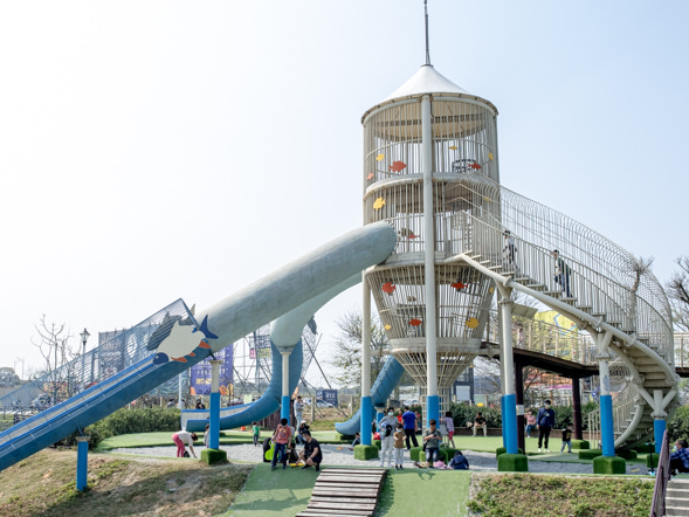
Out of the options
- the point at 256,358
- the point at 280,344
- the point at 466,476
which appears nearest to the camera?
the point at 466,476

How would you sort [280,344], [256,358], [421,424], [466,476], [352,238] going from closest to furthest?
[466,476] < [352,238] < [280,344] < [421,424] < [256,358]

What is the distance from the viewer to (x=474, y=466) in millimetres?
21689

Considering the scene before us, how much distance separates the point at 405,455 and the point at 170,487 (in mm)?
7583

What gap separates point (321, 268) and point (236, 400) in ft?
109

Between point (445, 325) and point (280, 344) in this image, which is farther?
point (280, 344)

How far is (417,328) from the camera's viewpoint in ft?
84.0

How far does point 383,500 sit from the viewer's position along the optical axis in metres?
16.6

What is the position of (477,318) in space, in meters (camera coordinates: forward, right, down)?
(25.85, 4.52, 2.10)

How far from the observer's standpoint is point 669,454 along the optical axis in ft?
56.0

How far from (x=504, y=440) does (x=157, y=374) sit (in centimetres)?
1026

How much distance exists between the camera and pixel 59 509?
60.6 feet

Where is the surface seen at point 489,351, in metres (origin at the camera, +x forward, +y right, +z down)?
(26.97, 5.14, 3.36)

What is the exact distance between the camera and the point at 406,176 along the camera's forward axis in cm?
2597

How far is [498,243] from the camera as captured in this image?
23.3 m

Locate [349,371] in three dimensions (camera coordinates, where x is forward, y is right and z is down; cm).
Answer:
(6058, 33, 933)

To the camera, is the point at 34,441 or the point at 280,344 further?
the point at 280,344

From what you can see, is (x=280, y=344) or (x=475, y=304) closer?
(x=475, y=304)

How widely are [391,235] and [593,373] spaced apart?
9.48m

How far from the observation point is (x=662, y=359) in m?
21.4

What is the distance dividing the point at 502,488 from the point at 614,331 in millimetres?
6587

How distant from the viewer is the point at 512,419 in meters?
21.9

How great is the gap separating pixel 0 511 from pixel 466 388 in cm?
4025
